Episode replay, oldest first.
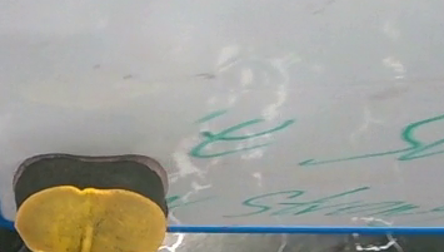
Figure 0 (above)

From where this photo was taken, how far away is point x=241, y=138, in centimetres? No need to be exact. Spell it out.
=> thirteen centimetres
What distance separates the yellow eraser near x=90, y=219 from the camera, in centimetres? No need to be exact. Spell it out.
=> twelve centimetres
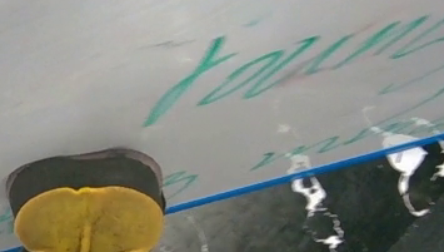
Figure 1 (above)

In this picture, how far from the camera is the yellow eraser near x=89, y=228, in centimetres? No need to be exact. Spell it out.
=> twelve centimetres
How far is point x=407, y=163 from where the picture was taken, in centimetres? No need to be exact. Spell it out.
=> twenty-four centimetres
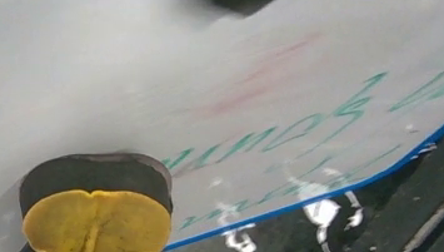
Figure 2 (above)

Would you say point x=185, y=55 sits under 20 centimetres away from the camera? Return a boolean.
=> true
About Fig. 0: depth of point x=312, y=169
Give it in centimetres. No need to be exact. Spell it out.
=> fifteen centimetres
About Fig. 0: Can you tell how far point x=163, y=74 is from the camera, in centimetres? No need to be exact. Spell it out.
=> eleven centimetres
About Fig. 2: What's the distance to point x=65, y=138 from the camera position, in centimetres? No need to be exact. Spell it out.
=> eleven centimetres
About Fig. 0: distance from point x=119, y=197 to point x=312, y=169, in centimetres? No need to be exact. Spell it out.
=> five centimetres
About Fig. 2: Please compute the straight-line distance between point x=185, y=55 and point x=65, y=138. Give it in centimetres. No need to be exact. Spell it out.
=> three centimetres
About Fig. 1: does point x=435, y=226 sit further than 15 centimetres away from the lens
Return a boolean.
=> true
